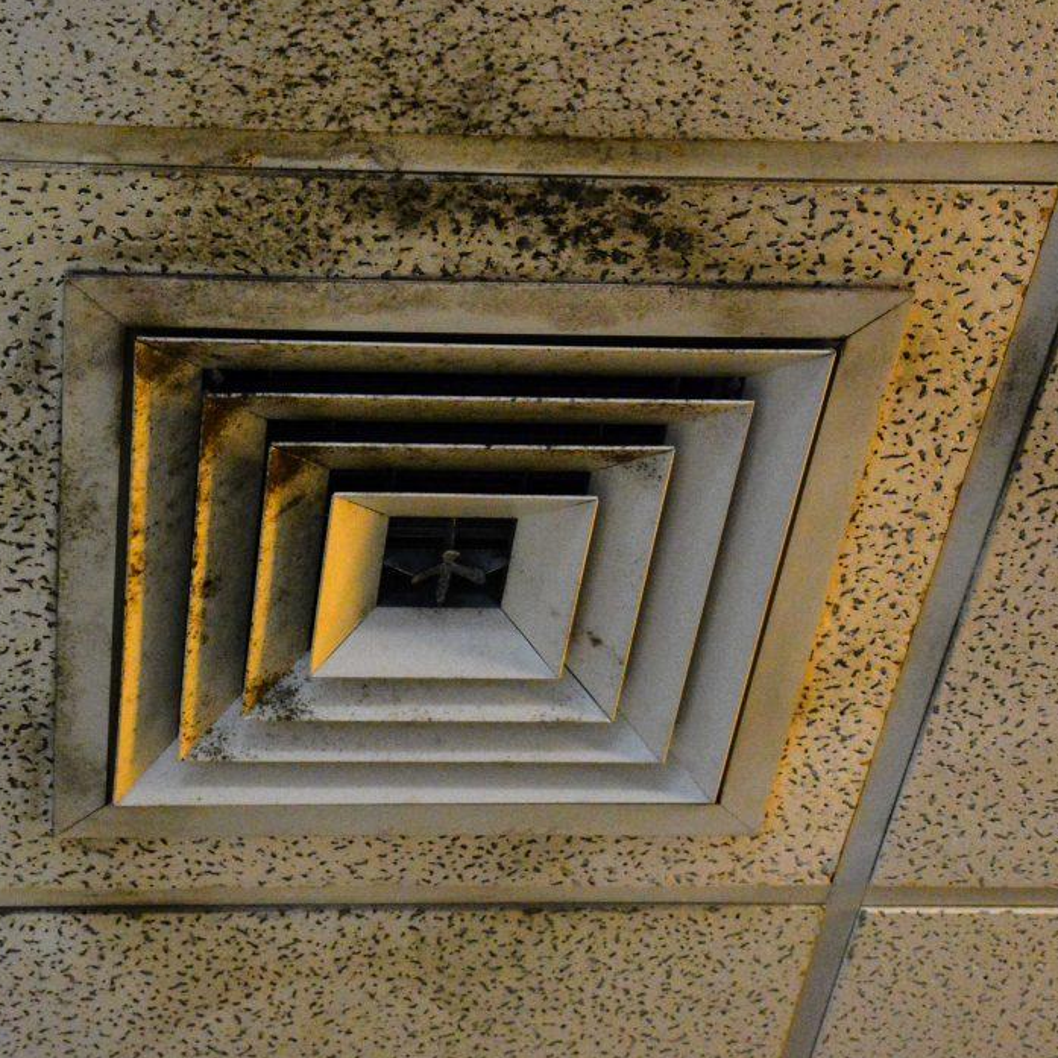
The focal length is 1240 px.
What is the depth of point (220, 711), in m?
0.745
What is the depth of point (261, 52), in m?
0.612
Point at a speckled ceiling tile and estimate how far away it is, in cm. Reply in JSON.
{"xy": [492, 245], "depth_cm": 64.8}
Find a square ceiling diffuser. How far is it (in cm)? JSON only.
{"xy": [448, 553], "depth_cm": 77.3}
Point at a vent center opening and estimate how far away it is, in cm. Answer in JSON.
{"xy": [447, 562], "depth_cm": 77.3}
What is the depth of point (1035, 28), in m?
0.633
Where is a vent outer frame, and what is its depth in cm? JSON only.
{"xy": [453, 345], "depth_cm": 65.4}
